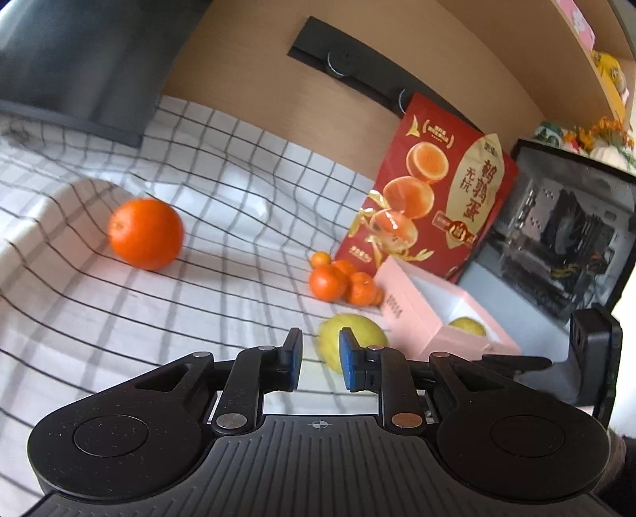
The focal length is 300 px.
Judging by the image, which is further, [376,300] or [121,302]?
[376,300]

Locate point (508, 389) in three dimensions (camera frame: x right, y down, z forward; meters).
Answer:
(0.053, 0.035, 0.064)

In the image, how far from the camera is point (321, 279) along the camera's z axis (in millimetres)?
369

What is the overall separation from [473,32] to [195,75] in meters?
0.583

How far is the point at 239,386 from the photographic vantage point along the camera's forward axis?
74 mm

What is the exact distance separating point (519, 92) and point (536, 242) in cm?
40.0

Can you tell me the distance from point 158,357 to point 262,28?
50.5 centimetres

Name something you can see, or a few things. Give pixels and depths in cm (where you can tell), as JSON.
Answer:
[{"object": "open computer case", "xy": [565, 235], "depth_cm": 41.5}, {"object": "pink box", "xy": [417, 314], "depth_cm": 35.2}, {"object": "yellow-green fruit", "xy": [358, 336]}]

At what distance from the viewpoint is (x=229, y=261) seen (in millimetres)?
364

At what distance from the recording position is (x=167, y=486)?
0.038 meters

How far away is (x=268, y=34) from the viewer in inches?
15.40

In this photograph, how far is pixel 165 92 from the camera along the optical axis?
15.28 inches

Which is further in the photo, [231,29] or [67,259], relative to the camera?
[231,29]

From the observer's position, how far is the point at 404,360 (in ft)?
0.296

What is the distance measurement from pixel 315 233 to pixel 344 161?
14.6 cm

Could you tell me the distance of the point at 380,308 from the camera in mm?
443

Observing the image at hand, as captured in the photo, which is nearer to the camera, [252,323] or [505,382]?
[505,382]

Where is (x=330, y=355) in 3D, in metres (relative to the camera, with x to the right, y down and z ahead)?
(0.011, 0.087, 0.265)
